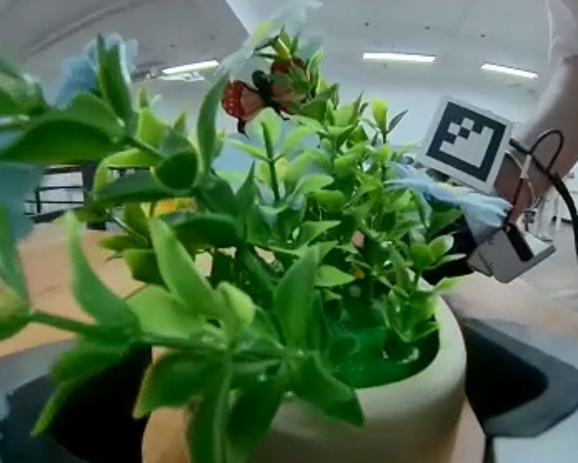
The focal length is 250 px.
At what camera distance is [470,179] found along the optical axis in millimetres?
154

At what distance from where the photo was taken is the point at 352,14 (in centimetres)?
299.2

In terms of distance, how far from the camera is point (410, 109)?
4.251 meters

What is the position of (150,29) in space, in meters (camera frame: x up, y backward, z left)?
(3.182, -3.106, 2.343)

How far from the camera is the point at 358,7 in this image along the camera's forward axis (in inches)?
110.81

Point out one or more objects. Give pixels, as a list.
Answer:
- cream pot [340, 445]

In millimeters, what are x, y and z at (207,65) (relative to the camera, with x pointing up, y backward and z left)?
(2957, -3939, 1550)

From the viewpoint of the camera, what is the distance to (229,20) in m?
1.618

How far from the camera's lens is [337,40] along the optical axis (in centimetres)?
376.7

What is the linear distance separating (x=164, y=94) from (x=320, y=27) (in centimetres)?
340.6

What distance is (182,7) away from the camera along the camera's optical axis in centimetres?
271.1

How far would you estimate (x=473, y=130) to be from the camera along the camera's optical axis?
6.02 inches
